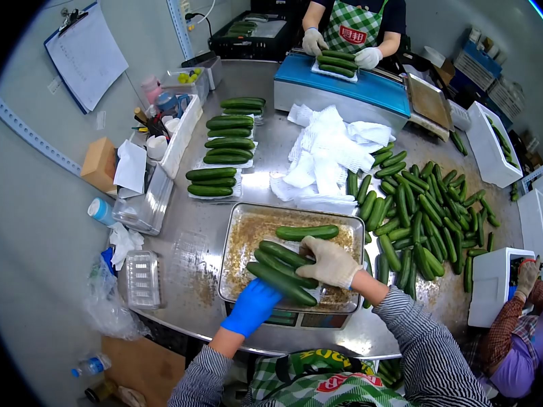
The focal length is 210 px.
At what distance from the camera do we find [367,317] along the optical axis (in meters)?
0.518

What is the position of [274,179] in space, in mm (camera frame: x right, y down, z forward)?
(9, -73, 644)

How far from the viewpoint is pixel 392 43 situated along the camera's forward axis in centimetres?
58.9

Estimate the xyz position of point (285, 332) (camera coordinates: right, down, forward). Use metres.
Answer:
(0.033, 0.350, 0.488)

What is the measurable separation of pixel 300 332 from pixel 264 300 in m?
0.242

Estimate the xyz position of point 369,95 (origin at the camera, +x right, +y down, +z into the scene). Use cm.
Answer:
(33.0, -37.6, 58.9)

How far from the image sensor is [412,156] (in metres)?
0.700

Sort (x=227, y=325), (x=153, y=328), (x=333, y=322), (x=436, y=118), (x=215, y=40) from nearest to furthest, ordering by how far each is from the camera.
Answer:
(x=227, y=325) < (x=333, y=322) < (x=153, y=328) < (x=436, y=118) < (x=215, y=40)

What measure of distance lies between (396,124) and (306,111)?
338 millimetres

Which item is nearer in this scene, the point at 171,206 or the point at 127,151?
the point at 127,151

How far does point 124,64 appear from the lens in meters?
0.446

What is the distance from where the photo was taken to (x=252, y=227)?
0.497m

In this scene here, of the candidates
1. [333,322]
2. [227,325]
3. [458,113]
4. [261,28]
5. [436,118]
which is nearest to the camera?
[227,325]

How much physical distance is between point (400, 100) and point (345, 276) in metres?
0.666

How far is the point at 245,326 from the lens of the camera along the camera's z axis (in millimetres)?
349

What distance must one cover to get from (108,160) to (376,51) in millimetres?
981

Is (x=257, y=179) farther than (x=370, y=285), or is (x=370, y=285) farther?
(x=257, y=179)

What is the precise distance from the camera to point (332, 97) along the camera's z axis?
64.8 cm

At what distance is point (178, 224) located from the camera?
0.628m

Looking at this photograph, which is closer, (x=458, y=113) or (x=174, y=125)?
(x=174, y=125)

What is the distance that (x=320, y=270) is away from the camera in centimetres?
35.3

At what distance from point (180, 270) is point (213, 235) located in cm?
15.1

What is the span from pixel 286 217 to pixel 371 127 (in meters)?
0.445
